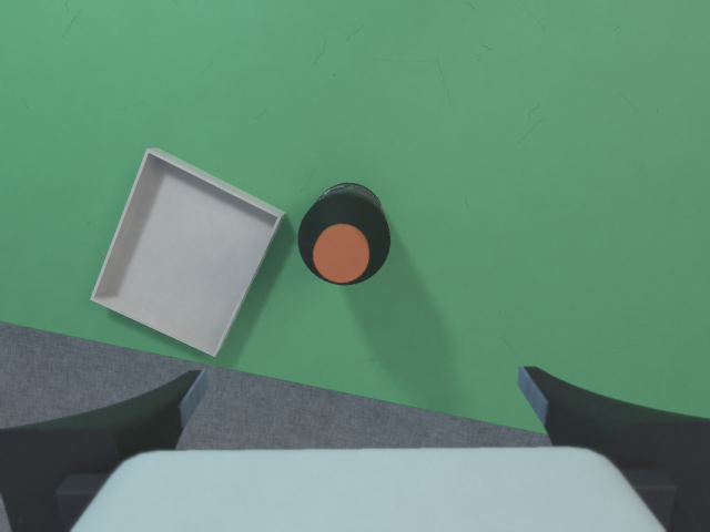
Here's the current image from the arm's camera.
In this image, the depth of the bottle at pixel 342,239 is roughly 23.9 centimetres.
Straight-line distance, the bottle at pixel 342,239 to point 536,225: 19.6 centimetres.
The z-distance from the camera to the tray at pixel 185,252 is 37.0 centimetres.
